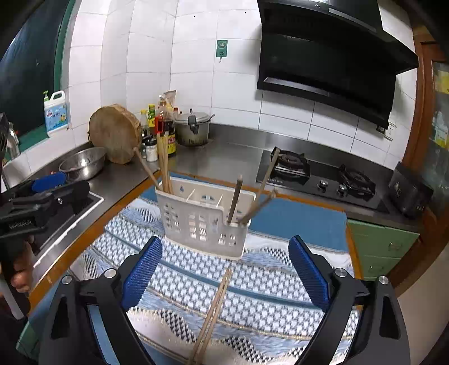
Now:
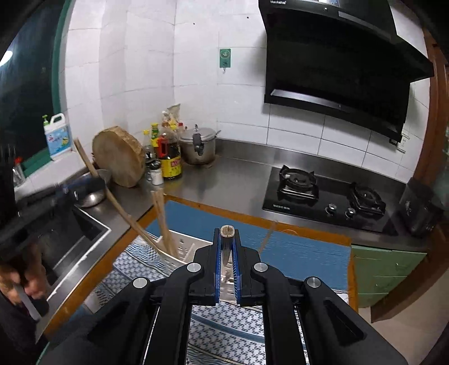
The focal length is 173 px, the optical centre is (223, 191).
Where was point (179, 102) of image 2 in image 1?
[175, 88]
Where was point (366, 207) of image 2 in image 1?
[357, 187]
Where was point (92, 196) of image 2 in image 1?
[85, 171]
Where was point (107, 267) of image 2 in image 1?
[98, 231]
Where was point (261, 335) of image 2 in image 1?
[268, 294]
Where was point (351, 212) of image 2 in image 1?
[342, 188]
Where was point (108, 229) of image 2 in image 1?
[100, 199]
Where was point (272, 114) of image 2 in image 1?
[264, 100]
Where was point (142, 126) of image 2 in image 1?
[140, 107]
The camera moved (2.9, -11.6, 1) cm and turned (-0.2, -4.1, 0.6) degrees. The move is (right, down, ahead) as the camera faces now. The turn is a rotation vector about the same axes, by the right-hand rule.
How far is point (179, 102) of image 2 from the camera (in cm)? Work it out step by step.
Match in image 1: (175, 88)
Lens distortion: too large to triangulate
Depth: about 105.7 cm
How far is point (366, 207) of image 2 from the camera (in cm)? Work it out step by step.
Match in image 1: (357, 187)
Lens distortion: too large to triangulate
Depth: about 65.6 cm
